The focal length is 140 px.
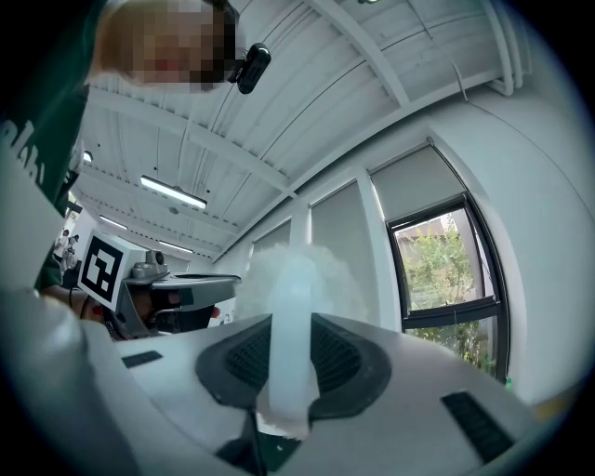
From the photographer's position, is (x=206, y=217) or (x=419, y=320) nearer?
(x=419, y=320)

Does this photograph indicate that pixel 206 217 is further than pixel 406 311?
Yes

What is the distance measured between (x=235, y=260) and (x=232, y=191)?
178.0 centimetres

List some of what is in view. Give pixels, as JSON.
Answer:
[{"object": "pale translucent handle", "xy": [290, 354]}]

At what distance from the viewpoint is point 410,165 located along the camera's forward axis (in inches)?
38.37

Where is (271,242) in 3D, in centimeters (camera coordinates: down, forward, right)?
(2.4, 240.6, -46.7)

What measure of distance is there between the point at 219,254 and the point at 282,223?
3.139 metres

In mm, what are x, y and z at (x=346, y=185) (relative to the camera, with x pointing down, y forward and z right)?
(-625, 1474, 546)

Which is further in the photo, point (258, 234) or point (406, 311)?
point (258, 234)

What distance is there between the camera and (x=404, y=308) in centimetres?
77.7

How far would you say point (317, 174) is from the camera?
1.699 metres

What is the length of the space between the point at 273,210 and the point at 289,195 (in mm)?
441

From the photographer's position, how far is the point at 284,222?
220.7 cm

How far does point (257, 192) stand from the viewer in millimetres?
2104

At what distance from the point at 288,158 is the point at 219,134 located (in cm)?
84.9

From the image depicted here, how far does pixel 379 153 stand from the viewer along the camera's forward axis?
110.3cm

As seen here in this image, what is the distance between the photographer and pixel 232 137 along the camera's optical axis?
1.274 metres

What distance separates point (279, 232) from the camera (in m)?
2.290
